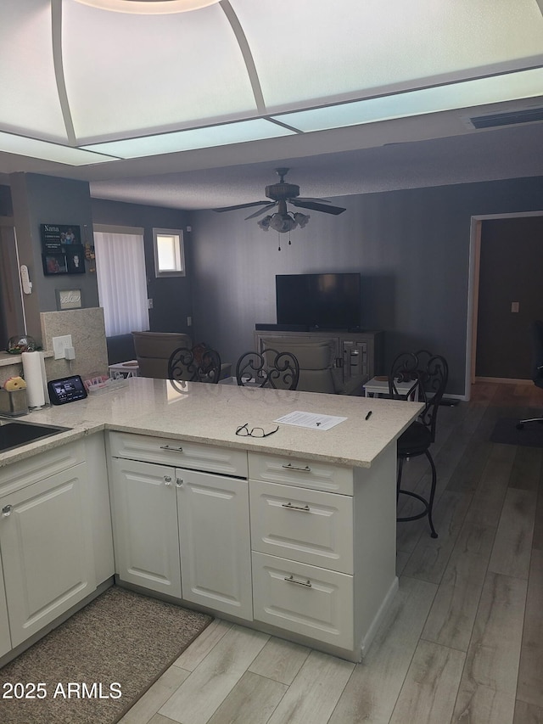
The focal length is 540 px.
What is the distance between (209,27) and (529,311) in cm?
624

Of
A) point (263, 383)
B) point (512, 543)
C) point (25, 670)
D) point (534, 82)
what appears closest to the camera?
point (534, 82)

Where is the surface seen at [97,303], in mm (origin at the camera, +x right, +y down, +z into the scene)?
(-1111, -373, 3422)

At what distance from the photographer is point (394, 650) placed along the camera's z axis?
2215mm

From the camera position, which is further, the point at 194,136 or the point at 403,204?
the point at 403,204

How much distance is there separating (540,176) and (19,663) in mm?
6252

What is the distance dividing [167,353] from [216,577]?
3.20 m

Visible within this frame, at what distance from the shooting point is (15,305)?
18.4 feet

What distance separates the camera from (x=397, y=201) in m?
6.66

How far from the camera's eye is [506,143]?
163 inches

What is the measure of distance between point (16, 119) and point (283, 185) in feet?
10.8

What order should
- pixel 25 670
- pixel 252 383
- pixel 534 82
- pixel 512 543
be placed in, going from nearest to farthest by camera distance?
pixel 534 82
pixel 25 670
pixel 512 543
pixel 252 383

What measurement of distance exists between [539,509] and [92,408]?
9.23ft

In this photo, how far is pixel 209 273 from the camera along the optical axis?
8.24 metres

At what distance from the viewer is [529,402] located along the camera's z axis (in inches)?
245

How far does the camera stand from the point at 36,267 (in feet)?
9.98

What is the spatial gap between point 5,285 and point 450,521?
189 inches

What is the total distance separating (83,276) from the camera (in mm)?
3324

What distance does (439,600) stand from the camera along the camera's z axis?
254 centimetres

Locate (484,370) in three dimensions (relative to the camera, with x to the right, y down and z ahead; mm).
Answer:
(2924, 117, 7387)

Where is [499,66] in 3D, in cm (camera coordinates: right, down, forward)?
(71, -92, 167)

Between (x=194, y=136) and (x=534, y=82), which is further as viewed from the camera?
(x=194, y=136)
